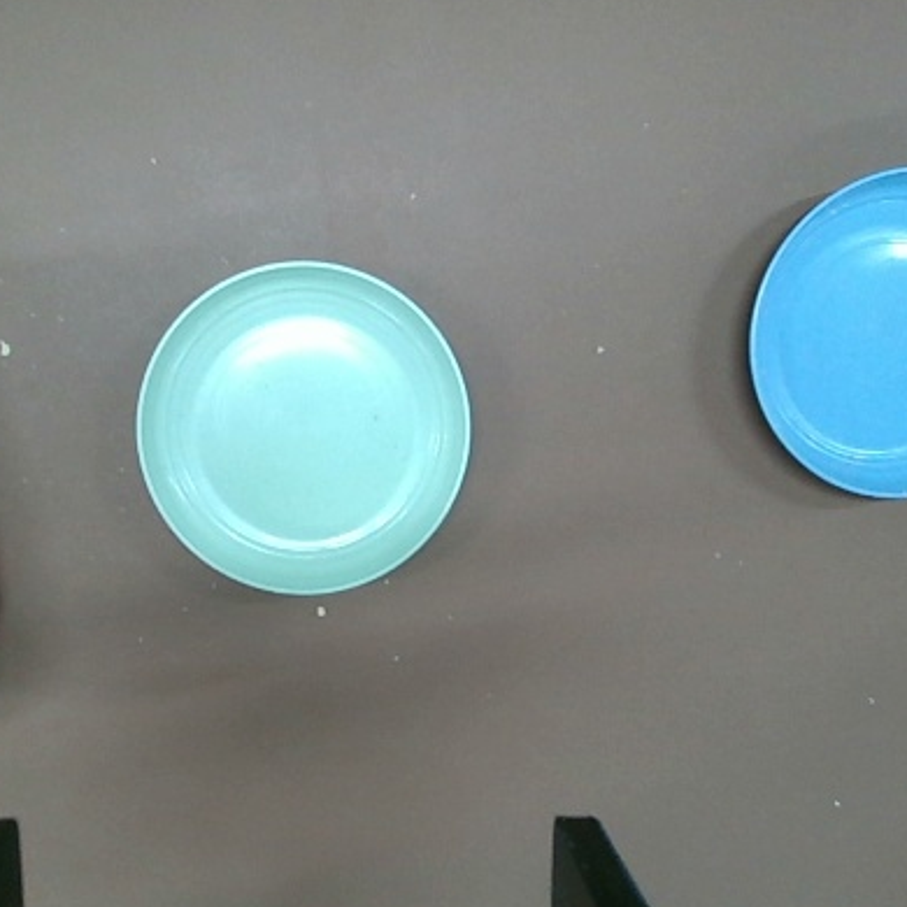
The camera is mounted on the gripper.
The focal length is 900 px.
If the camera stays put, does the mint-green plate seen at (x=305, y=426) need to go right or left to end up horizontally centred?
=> right
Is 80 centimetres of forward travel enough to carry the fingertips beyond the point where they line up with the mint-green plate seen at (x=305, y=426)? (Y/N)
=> Y.
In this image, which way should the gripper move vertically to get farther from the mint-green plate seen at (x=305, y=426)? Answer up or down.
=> down
